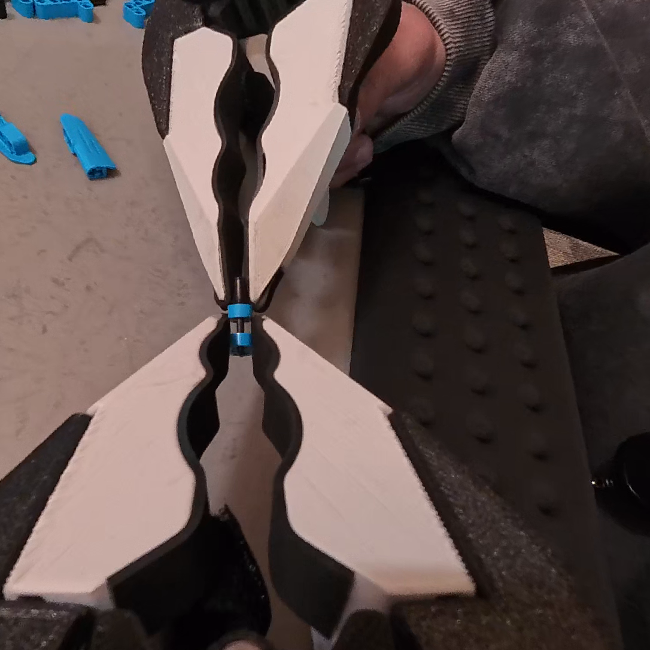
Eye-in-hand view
camera distance pixel (626, 163) minus pixel (112, 558) - 0.218 m
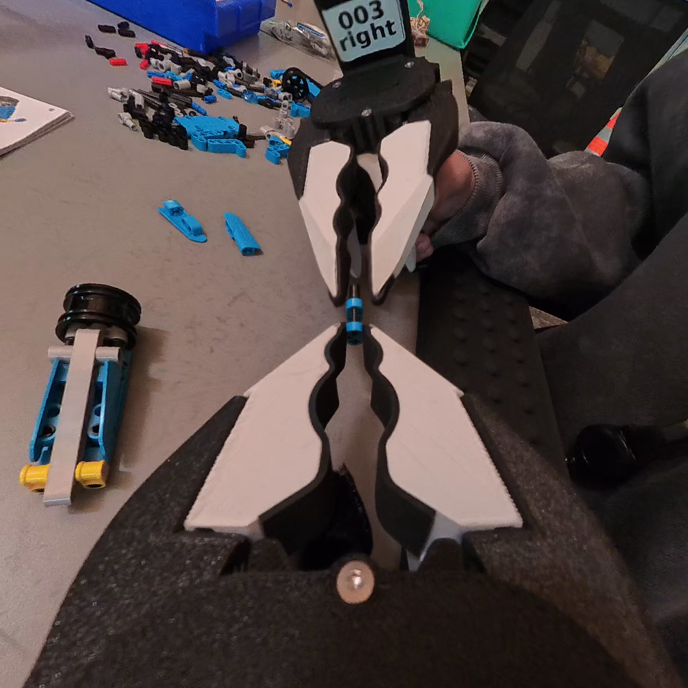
camera distance the black wheel at (99, 311) minus pixel (34, 585) - 0.038 m
